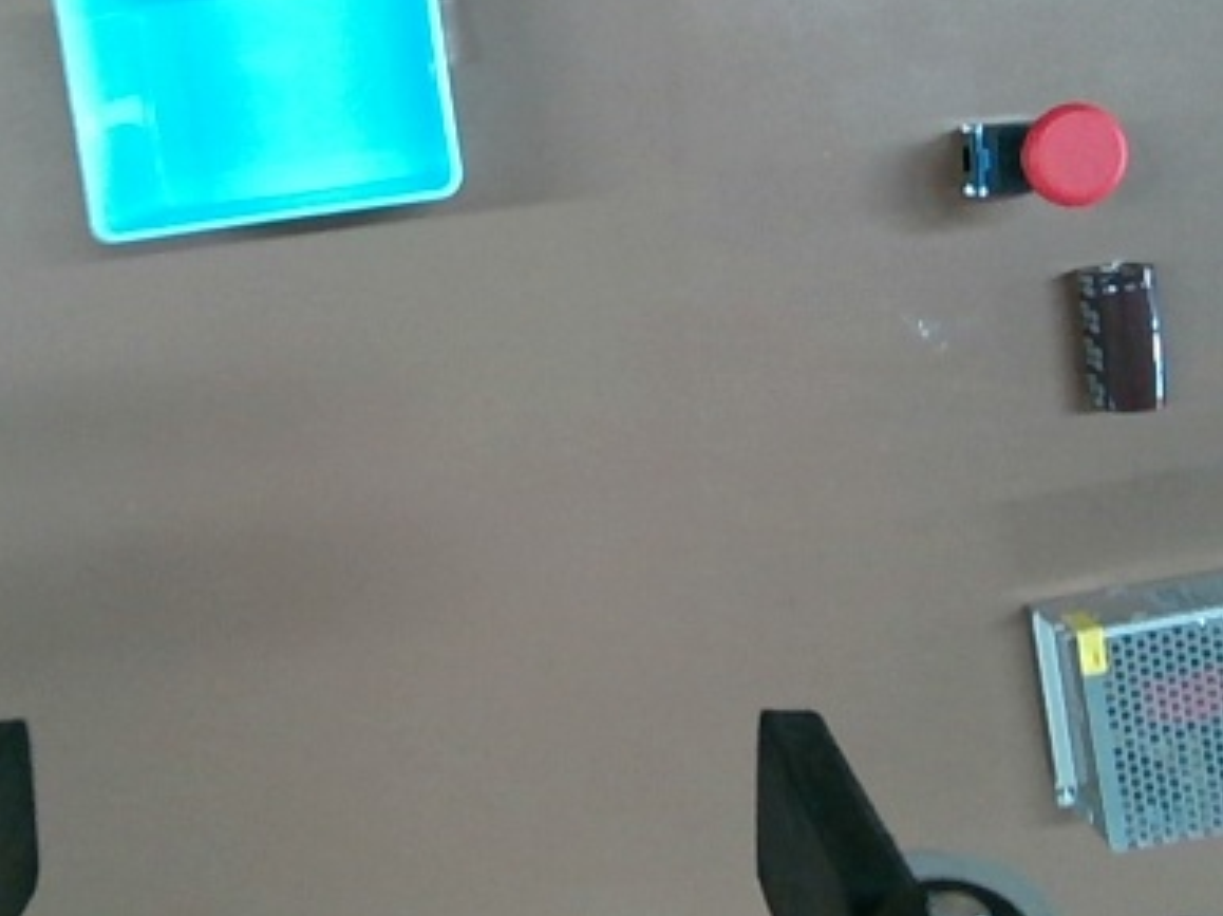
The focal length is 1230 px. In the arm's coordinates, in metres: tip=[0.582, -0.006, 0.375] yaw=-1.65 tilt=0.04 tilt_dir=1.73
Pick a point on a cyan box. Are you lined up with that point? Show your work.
Cyan box: at (264, 77)
Going straight down, the gripper lands at: (490, 337)
Offset right in the picture ≈ -0.095 m
Offset up in the picture ≈ 0.116 m
Picture right, in the arm's axes = (cos(yaw), sin(yaw)) = (cos(-1.65), sin(-1.65)) = (-0.079, -0.997)
Picture up, in the arm's axes = (-sin(yaw), cos(yaw)) = (0.997, -0.079)
Move = offset right × picture right + offset up × picture up = -0.095 × (-0.079, -0.997) + 0.116 × (0.997, -0.079) = (0.123, 0.086) m
Goal = tip + move = (0.582, -0.006) + (0.123, 0.086) = (0.705, 0.080) m
Distance to move = √(0.123² + 0.086²) = 0.150 m
Lined up (within 0.02 m)? 0.150 ≥ 0.02, so no
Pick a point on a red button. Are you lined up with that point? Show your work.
Red button: at (1075, 153)
Going straight down, the gripper lands at: (490, 337)
Offset right in the picture ≈ 0.221 m
Offset up in the picture ≈ 0.075 m
Picture right, in the arm's axes = (cos(yaw), sin(yaw)) = (cos(-1.65), sin(-1.65)) = (-0.079, -0.997)
Picture up, in the arm's axes = (-sin(yaw), cos(yaw)) = (0.997, -0.079)
Move = offset right × picture right + offset up × picture up = 0.221 × (-0.079, -0.997) + 0.075 × (0.997, -0.079) = (0.057, -0.226) m
Goal = tip + move = (0.582, -0.006) + (0.057, -0.226) = (0.639, -0.232) m
Distance to move = √(0.057² + (-0.226)²) = 0.233 m
Lined up (within 0.02 m)? 0.233 ≥ 0.02, so no
